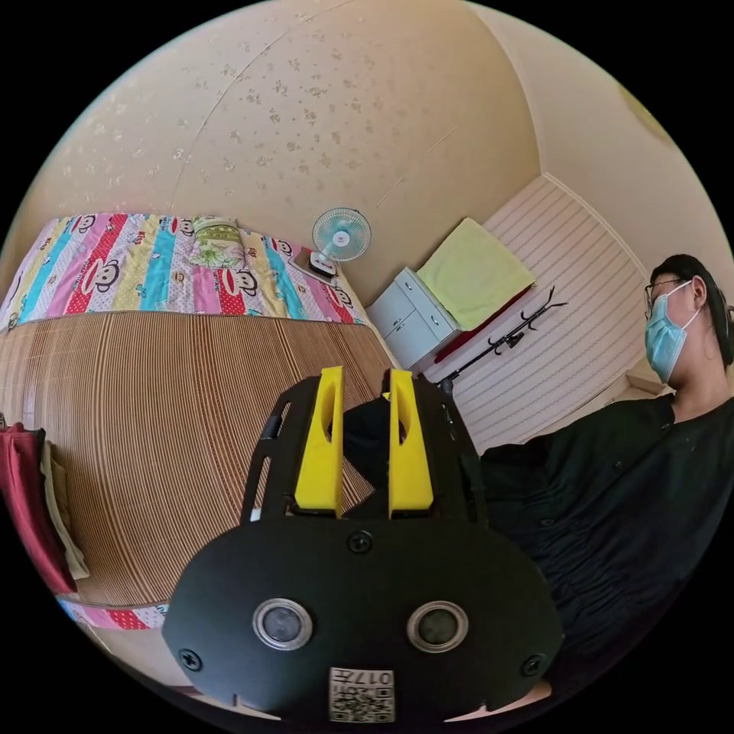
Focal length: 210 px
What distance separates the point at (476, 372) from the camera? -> 244 cm or so.
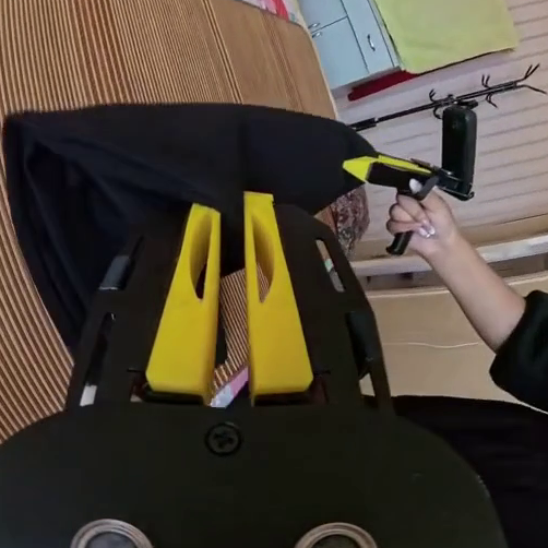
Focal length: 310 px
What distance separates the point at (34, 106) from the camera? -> 29 cm or so.
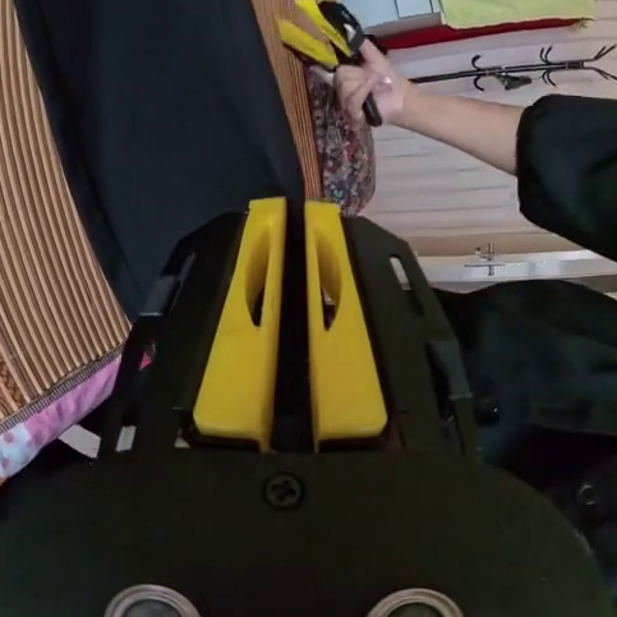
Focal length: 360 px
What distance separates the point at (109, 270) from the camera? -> 34 cm or so.
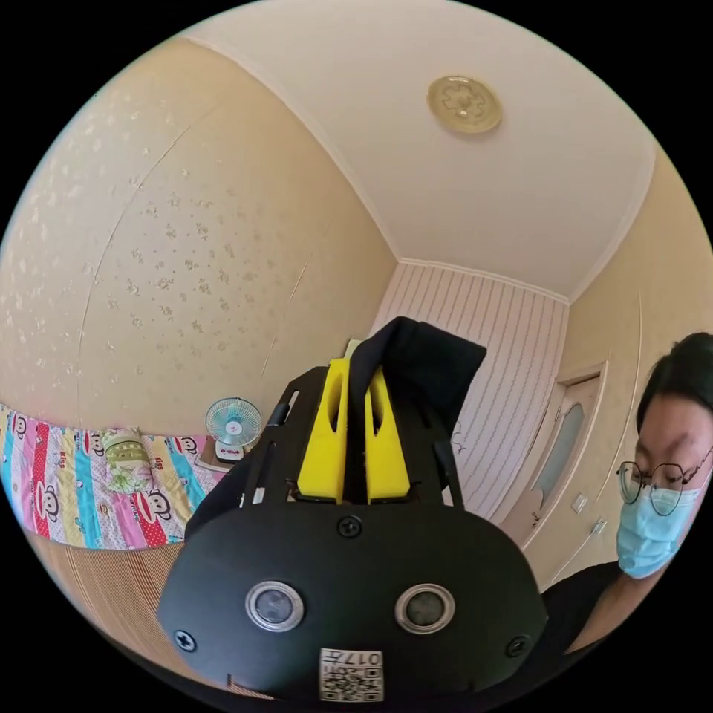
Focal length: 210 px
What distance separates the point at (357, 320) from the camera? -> 280 cm or so.
